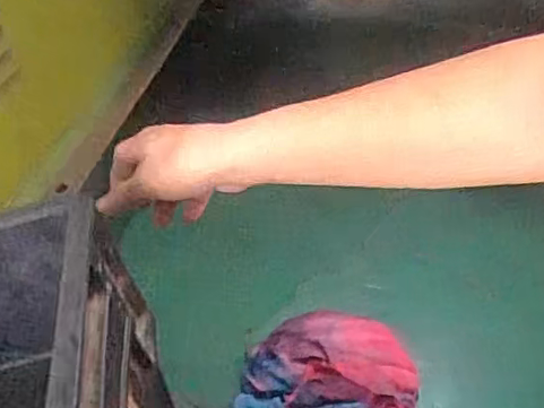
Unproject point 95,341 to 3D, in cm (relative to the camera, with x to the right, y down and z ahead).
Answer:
(-8.3, 6.5, 30.6)

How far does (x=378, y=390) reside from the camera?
2.137 feet

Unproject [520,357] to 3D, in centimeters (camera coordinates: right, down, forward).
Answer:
(27.8, 17.2, 68.7)

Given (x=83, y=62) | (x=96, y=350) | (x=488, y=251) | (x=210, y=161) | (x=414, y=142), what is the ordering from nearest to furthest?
(x=96, y=350)
(x=414, y=142)
(x=210, y=161)
(x=488, y=251)
(x=83, y=62)

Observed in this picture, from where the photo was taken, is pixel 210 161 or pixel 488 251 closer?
pixel 210 161

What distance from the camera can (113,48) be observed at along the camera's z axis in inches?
38.27

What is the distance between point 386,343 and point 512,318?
168mm

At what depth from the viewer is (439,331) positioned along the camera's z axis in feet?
2.400

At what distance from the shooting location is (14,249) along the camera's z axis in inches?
14.77

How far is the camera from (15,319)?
411 mm

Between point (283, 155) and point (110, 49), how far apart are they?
650mm

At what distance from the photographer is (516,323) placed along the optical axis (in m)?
0.722

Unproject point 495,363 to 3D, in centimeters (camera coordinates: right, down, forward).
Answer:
(25.0, 17.8, 68.8)

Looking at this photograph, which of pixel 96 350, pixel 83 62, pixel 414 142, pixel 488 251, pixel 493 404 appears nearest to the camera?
pixel 96 350

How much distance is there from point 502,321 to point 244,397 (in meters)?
0.316

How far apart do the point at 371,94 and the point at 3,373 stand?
0.299 meters

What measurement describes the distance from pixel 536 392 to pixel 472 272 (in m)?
0.196

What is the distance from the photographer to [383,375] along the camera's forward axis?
667 millimetres

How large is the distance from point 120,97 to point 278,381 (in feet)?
1.855

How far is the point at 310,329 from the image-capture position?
0.701 m

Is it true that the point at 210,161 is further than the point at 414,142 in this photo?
Yes

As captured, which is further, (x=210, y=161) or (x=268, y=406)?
(x=268, y=406)

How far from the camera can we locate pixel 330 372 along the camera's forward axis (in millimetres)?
656
